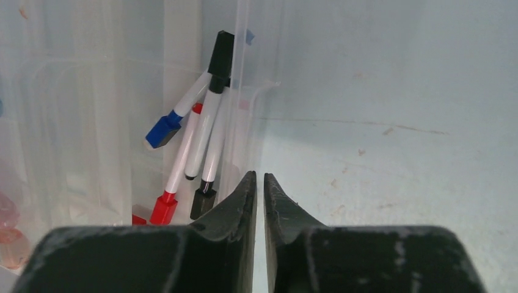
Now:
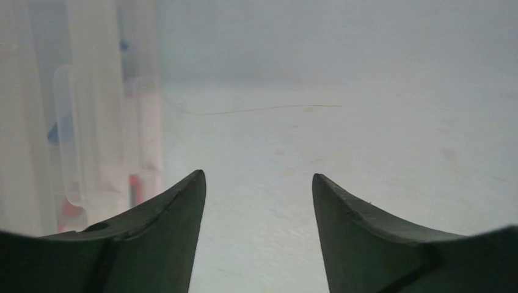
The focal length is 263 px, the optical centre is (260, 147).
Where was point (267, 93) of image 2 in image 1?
[330, 100]
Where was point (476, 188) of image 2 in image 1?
out of view
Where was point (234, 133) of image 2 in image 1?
[277, 148]
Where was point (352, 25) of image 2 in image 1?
out of view
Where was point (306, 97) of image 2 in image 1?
[389, 113]
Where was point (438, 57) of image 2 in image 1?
out of view
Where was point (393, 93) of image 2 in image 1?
out of view
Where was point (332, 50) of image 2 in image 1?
[453, 40]
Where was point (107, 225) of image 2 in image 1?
on the gripper
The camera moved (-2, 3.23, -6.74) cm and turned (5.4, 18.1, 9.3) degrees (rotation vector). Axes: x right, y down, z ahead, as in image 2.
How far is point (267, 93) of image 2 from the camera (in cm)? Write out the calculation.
Match in image 1: (330, 100)
Lens distortion: small
Corrected for the turn = (330, 100) rotated by (-5.4, -18.1, -9.3) degrees = (239, 123)
Parallax in y = 123 - 93 = 30 px
Pixels from centre = 123 - 147 = -24 px
Depth = (focal length · move down - pixels from centre · move ahead) / parallax = (263 · 3.23 - (-24) · (-6.74)) / 30 = (849.49 - 161.76) / 30 = 687.73 / 30 = 22.9 cm
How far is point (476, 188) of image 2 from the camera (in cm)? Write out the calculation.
Match in image 1: out of view, so can't triangulate
Estimated depth ≈ 24.9 cm
